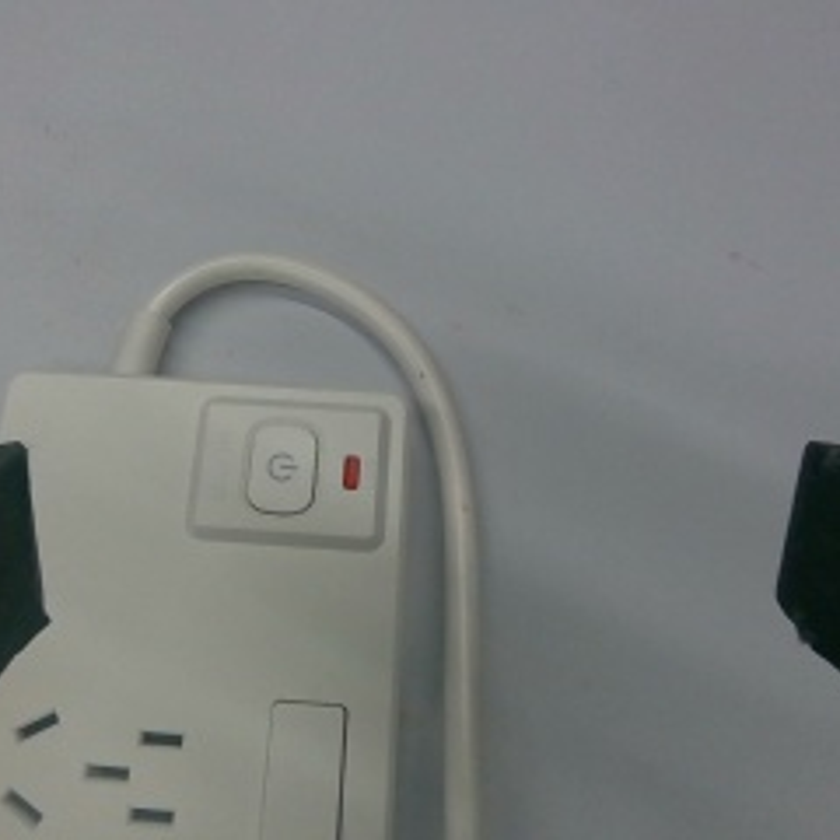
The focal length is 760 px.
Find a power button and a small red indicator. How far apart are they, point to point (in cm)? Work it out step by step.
Power button: at (281, 442), depth ≈ 15.1 cm
Small red indicator: at (355, 463), depth ≈ 15.0 cm
Gap across the image ≈ 1.5 cm
Depth gap = 15.1 - 15.0 = 0.1 cm
Distance = sqrt(gap across the image^2 + depth gap^2) = sqrt(1.5^2 + 0.1^2) = 1.5 cm
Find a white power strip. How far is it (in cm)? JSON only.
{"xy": [190, 715], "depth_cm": 13.9}
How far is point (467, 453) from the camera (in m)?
0.18
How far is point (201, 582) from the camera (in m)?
0.15
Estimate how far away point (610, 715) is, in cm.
15.9
